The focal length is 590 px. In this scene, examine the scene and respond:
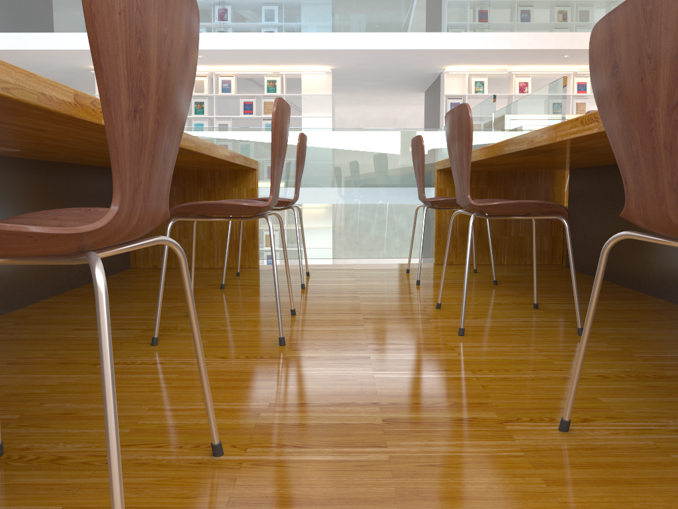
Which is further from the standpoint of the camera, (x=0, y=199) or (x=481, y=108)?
(x=481, y=108)

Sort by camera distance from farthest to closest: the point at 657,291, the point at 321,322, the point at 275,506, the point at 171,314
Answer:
the point at 657,291
the point at 171,314
the point at 321,322
the point at 275,506

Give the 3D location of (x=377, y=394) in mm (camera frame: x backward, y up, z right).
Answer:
(-1247, -298, 81)

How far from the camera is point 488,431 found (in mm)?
1057

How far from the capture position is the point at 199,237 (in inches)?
131

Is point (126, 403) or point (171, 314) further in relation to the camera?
point (171, 314)

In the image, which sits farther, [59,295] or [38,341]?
[59,295]

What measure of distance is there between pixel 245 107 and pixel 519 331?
798cm

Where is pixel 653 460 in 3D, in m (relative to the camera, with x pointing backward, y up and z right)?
(-0.94, -0.33, 0.50)

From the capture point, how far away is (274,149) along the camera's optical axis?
5.40ft

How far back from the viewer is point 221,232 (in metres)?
3.32

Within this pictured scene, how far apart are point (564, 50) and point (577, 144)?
7196 mm

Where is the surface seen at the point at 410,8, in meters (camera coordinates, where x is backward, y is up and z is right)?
(-7.92, 3.31, 0.97)

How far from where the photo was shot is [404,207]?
3.50 meters

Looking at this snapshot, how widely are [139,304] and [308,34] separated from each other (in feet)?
21.1

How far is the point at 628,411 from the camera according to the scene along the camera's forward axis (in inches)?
45.3

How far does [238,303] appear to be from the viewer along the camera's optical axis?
89.8 inches

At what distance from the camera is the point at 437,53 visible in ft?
26.6

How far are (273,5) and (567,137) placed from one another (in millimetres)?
7290

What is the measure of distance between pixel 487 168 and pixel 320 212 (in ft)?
3.24

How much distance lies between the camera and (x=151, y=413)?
1.14m

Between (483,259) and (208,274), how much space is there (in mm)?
1594

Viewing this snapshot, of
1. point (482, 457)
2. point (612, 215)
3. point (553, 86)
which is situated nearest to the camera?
point (482, 457)
